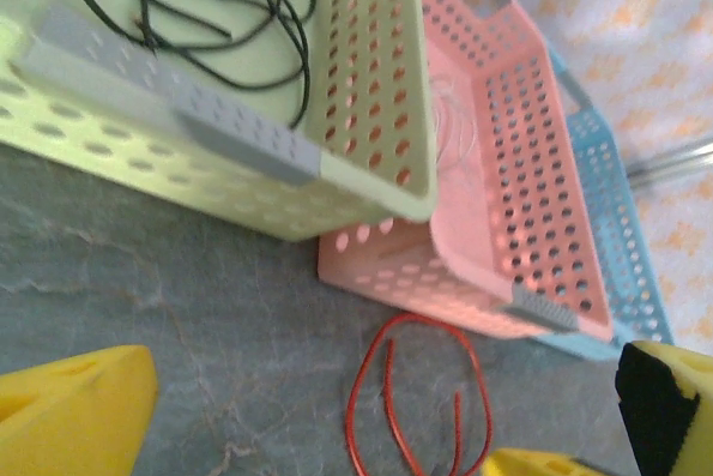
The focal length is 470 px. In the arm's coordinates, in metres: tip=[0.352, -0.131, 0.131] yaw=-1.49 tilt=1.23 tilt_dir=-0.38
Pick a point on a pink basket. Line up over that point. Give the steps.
Pink basket: pixel (501, 264)
Going straight down, the gripper lands at: (114, 413)
Gap right in the image ≈ 0.268 m
Gap up in the image ≈ 0.136 m
Image right, in the arm's axes = (cos(yaw), sin(yaw)) = (cos(-1.49), sin(-1.49)) = (0.081, -0.997)
Image up, in the arm's axes = (-sin(yaw), cos(yaw)) = (0.997, 0.081)
Move = gap right * image right + gap up * image up = 0.268 * (0.081, -0.997) + 0.136 * (0.997, 0.081) = (0.157, -0.256) m
New position = tip + move = (0.352, -0.131) + (0.157, -0.256) = (0.509, -0.387) m
Distance to move = sqrt(0.157^2 + (-0.256)^2) = 0.300 m
Lined up before the move (within 0.02 m)? 0.300 >= 0.02, so no
